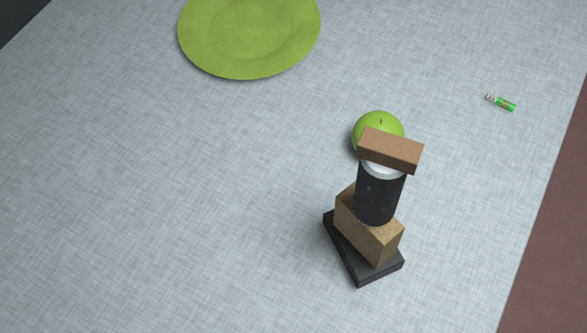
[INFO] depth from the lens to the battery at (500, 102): 86 cm
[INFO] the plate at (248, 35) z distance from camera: 97 cm
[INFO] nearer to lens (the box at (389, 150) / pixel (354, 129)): the box at (389, 150)
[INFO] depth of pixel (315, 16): 97 cm
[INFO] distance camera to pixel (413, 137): 85 cm
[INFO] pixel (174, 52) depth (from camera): 96 cm
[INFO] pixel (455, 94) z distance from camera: 89 cm
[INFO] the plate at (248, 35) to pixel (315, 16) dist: 13 cm
